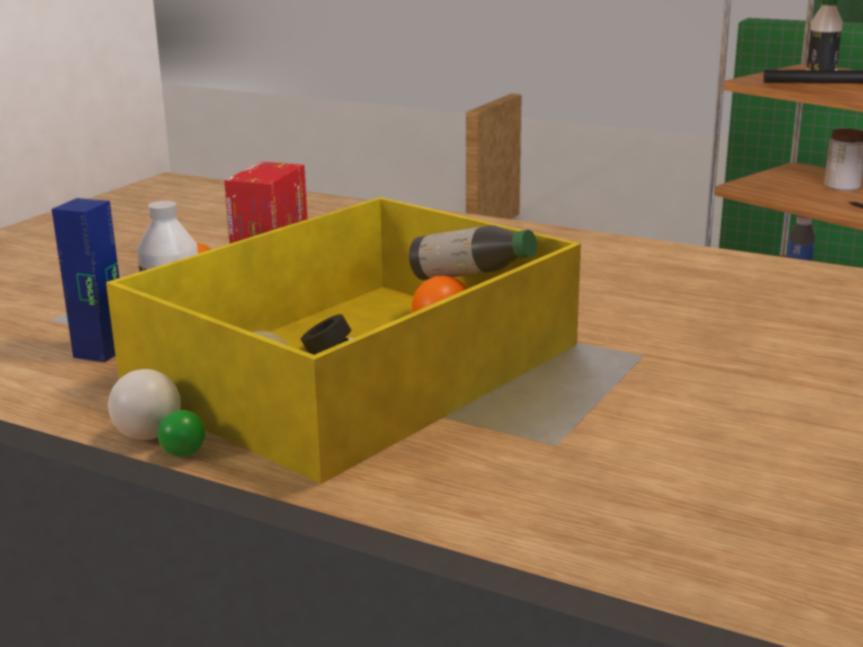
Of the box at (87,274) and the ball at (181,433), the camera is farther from the box.
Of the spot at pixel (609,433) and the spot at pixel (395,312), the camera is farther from the spot at pixel (395,312).
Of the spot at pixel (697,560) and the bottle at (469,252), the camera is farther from the bottle at (469,252).
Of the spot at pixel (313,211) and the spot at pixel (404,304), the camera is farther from the spot at pixel (313,211).
